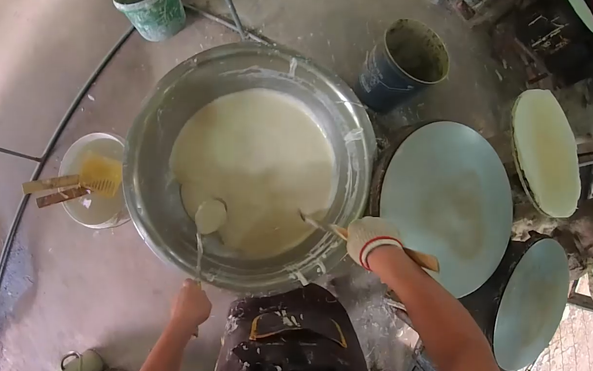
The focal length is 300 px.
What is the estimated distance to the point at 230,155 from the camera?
2.426 feet

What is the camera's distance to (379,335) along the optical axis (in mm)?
1405

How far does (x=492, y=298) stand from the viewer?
616mm

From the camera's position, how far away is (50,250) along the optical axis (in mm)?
1145

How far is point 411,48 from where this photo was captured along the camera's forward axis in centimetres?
126.2

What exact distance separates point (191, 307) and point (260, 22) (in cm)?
147.3

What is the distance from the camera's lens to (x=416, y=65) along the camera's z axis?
1414mm

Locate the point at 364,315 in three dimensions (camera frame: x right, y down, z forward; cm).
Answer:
(35.7, 64.4, 137.9)

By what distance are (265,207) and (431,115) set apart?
4.366ft

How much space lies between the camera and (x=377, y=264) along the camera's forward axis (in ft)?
1.41

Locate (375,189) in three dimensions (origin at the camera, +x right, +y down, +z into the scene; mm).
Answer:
(162, 7, 597)

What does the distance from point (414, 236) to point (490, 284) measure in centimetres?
30.6

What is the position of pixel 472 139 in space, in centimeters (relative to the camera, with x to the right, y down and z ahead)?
(40.8, -11.2, 59.6)

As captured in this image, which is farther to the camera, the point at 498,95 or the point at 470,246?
the point at 498,95

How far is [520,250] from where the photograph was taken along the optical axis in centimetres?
64.3

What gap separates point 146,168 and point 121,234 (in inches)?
33.15

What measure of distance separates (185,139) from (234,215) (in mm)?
236

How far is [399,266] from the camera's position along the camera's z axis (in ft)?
1.36

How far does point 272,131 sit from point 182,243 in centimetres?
35.9
